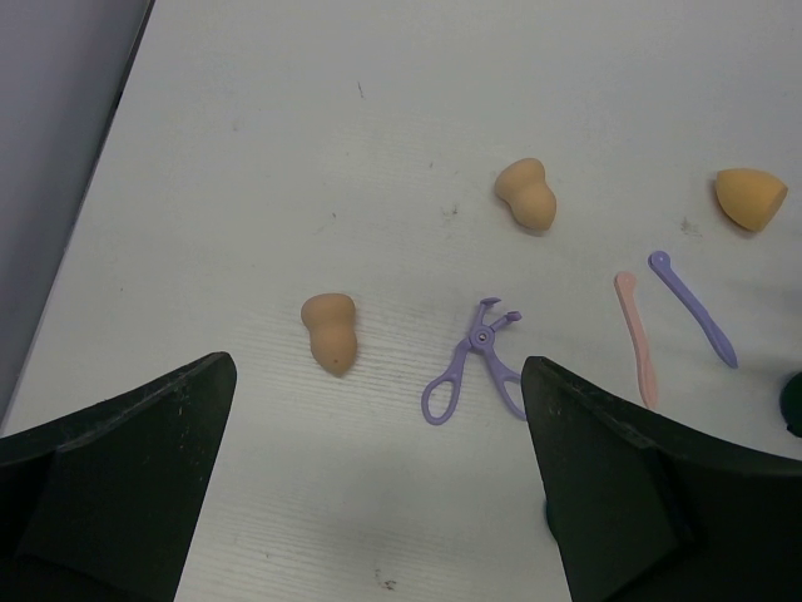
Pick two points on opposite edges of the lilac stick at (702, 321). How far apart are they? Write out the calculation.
Actual size ≈ 10.6 cm
Opposite edges: (653, 252), (735, 367)
Apparent size = √((735 - 653)² + (367 - 252)²) = 141 px
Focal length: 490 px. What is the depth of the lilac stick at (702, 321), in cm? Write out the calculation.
Distance from the camera = focal length · actual size / apparent size = 490 · 10.6 / 141 = 36.8 cm
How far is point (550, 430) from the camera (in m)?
0.12
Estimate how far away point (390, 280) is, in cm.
37.5
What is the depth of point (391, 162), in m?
0.40
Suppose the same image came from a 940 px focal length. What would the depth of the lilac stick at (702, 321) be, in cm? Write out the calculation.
Distance from the camera = focal length · actual size / apparent size = 940 · 10.6 / 141 = 70.7 cm
